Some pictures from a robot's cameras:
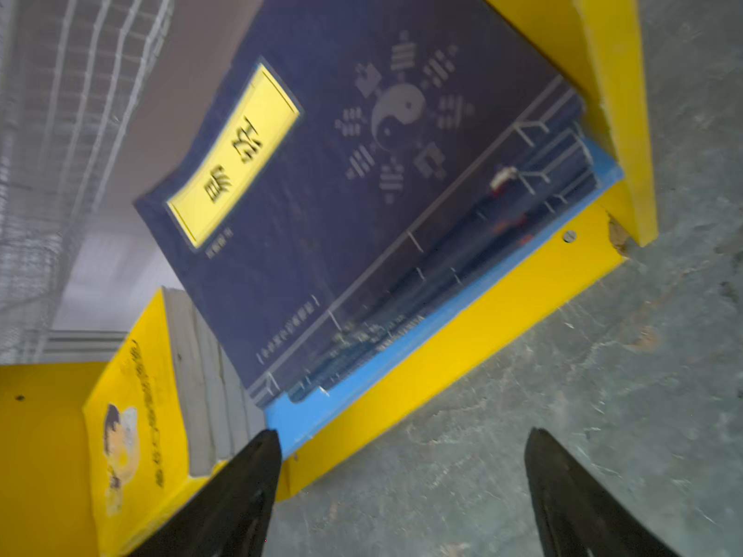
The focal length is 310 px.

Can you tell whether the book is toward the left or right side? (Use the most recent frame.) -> Left.
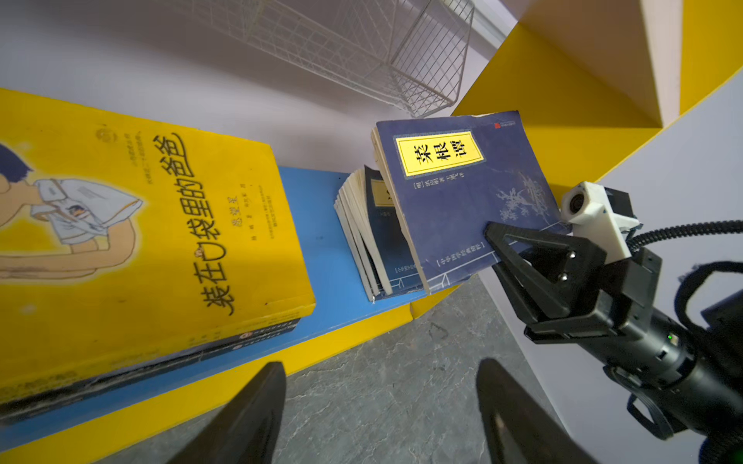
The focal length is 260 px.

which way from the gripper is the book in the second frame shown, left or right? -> Left.
